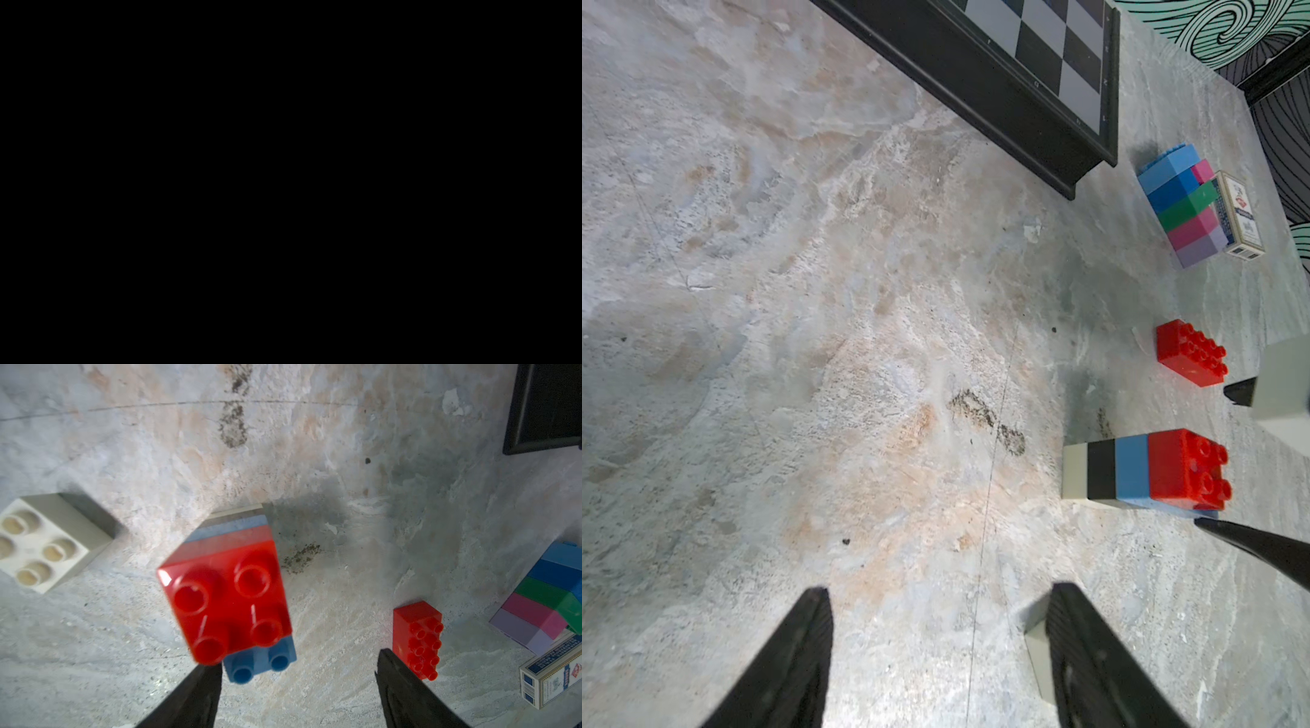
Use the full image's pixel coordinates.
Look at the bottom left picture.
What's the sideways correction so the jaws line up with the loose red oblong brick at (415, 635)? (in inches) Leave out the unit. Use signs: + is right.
3.6
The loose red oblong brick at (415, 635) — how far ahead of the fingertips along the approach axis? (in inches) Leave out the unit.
2.1
